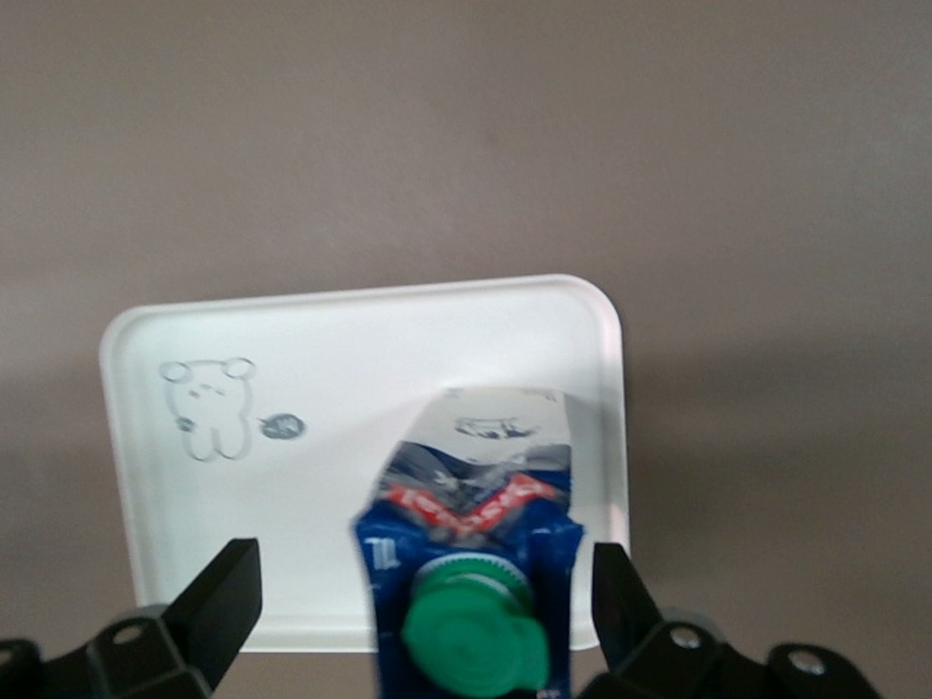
The side of the gripper that the carton located at (474, 561) is on is the right.
